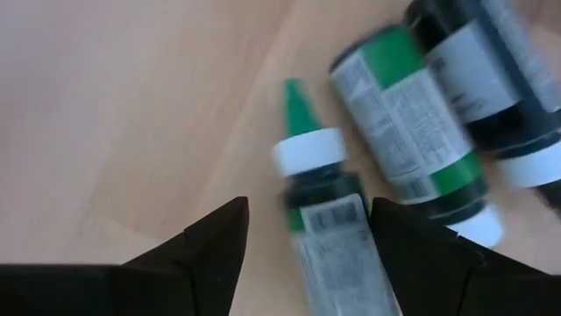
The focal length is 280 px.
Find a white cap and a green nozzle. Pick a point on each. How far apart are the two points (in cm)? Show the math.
White cap: pixel (310, 150), depth ≈ 11.0 cm
Green nozzle: pixel (302, 123), depth ≈ 11.6 cm
Gap across the image ≈ 1.2 cm
Depth gap = 11.6 − 11.0 = 0.6 cm
Straight-line distance = √(gap across the image² + depth gap²) = √(1.2² + 0.6²) = 1.3 cm
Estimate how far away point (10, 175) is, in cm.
13.4
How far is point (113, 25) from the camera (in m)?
0.140
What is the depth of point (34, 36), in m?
0.137
